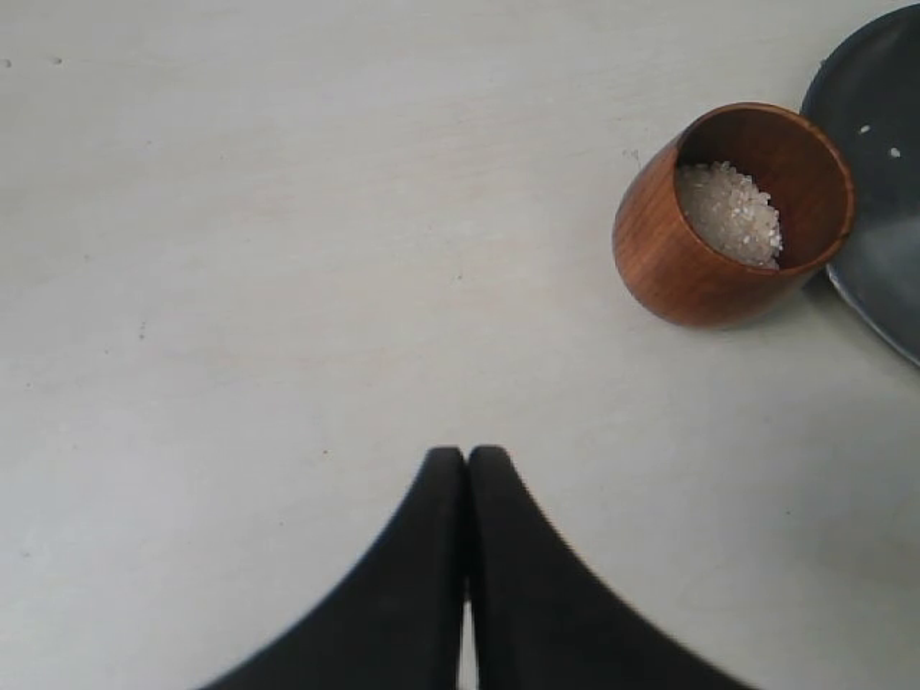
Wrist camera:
1. What offset, measured in the gripper's frame, separates the fingertips from the cup at (690, 265)? Measure in metres. Answer in JSON. Use signs: + is right and up and forward.
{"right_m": 0.080, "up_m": 0.000, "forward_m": 0.138}
